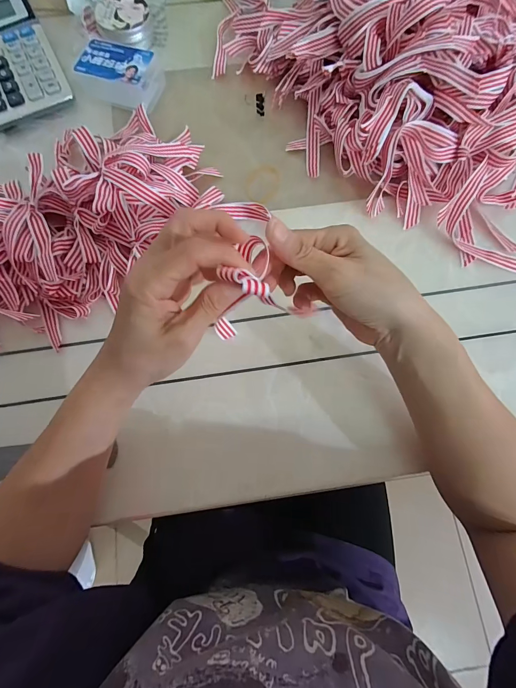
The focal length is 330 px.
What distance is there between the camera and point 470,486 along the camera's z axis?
0.247 metres

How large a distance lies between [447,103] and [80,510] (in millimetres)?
495

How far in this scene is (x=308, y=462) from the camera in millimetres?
289

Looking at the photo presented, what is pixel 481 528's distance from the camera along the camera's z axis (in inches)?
10.48

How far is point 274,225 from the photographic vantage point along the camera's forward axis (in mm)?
201

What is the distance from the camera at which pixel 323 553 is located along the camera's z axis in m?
0.423

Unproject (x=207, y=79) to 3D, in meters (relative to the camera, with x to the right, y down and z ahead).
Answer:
(-0.063, -0.328, 0.408)

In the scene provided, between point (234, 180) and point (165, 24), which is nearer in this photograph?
point (234, 180)

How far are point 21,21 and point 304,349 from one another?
0.537m

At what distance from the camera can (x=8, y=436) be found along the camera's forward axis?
30.0cm

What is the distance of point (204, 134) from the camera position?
0.389 meters

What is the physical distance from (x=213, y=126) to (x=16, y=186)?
224 mm

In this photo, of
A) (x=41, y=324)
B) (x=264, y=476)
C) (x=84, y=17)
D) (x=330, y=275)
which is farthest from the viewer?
(x=84, y=17)

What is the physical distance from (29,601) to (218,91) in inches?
20.51

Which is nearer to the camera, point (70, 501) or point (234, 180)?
point (70, 501)

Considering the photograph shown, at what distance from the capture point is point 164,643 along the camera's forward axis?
0.766ft

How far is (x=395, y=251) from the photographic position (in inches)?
13.87

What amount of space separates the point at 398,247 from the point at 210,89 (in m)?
0.302

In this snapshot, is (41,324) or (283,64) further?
(283,64)

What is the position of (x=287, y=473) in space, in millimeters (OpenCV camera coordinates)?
(26, 113, 289)

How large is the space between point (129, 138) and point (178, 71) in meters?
0.125

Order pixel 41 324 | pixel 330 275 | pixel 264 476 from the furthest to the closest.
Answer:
pixel 41 324 → pixel 264 476 → pixel 330 275

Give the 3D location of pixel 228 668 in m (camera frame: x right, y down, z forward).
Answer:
(-0.018, 0.204, 0.207)
